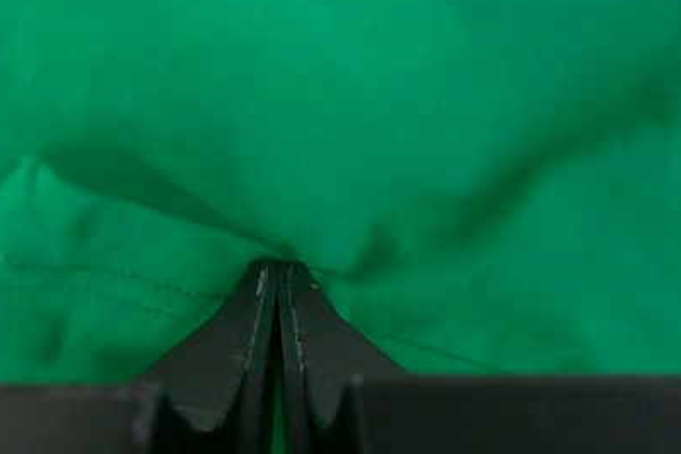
**Lateral shift needed to align the end effector with the green cloth @ (33,110)?
(1) 50 millimetres right
(2) 50 millimetres left**
(2)

**What forward distance along the gripper's pointing direction separates the fingertips from the green cloth @ (33,110)?
(1) 36 millimetres
(2) 72 millimetres
(3) 18 millimetres**
(3)

